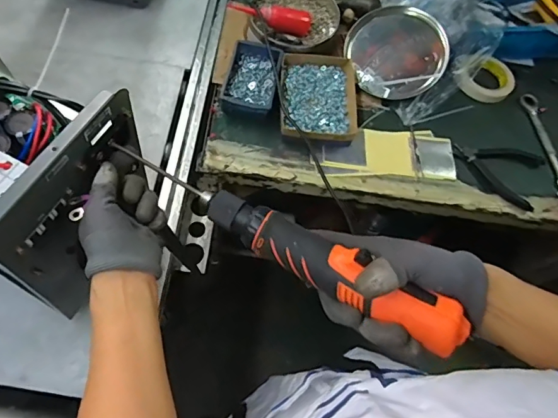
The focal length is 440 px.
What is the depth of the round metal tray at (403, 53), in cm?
85.2
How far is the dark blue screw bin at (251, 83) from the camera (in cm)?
82.4
